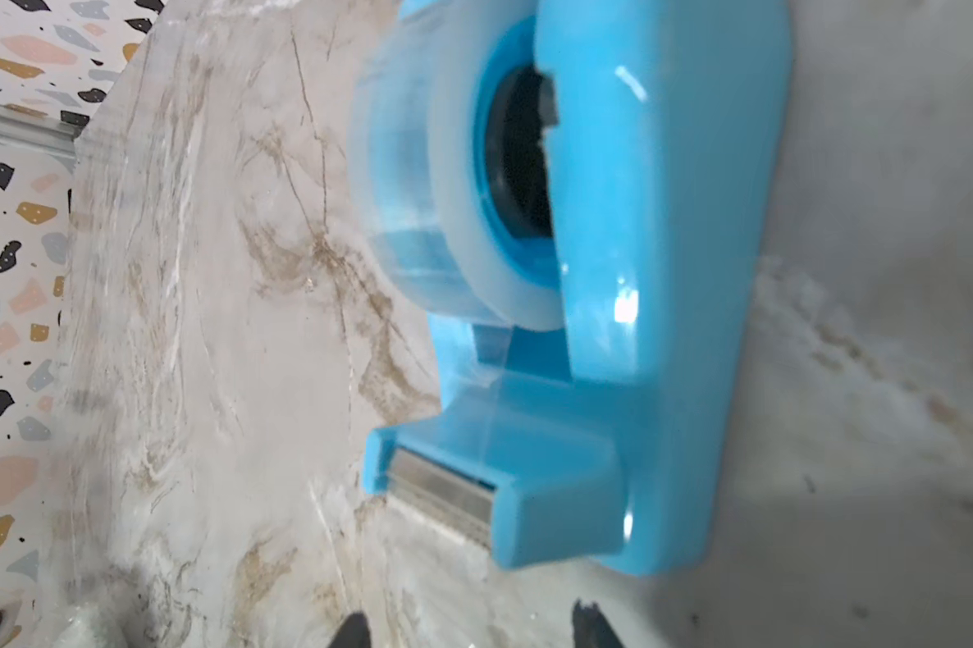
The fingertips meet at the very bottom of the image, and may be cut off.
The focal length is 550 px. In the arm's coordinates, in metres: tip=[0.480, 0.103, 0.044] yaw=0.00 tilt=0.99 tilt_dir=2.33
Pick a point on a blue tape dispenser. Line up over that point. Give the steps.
Blue tape dispenser: at (618, 221)
Where the gripper would land: (566, 612)
Offset right in the picture ≈ 0.038 m
Offset up in the picture ≈ 0.058 m
Picture right, in the arm's axes = (cos(yaw), sin(yaw)) = (cos(0.00), sin(0.00)) = (1.000, 0.000)
Picture up, in the arm's axes = (-sin(yaw), cos(yaw)) = (0.000, 1.000)
Move = offset right × picture right + offset up × picture up = 0.038 × (1.000, 0.000) + 0.058 × (0.000, 1.000) = (0.038, 0.058) m
New position = tip + move = (0.480, 0.103) + (0.038, 0.058) = (0.518, 0.161) m
Length of the move = √(0.038² + 0.058²) = 0.069 m
Already lined up (within 0.02 m)? 0.069 ≥ 0.02, so no
